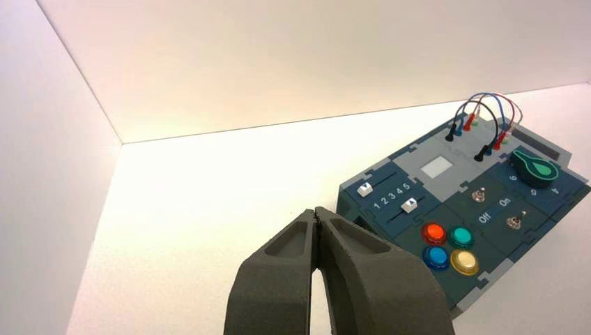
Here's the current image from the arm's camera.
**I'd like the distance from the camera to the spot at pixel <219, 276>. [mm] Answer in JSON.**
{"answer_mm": 456}

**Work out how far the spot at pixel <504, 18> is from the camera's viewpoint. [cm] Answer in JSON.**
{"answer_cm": 57.7}

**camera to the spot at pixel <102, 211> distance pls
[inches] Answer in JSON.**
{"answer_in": 21.3}

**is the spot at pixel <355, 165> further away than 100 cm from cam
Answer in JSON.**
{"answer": false}

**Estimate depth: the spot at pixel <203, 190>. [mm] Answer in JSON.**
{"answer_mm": 565}

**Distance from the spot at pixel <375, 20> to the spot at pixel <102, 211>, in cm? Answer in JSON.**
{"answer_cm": 60.2}

